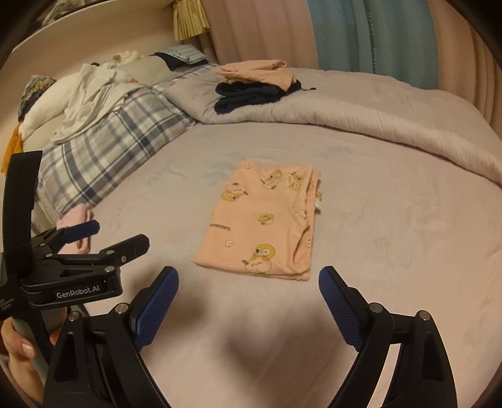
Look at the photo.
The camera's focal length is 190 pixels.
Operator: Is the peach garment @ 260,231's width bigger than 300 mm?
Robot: No
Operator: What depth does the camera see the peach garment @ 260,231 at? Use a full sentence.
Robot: The peach garment @ 260,231 has a depth from the camera of 220 mm.
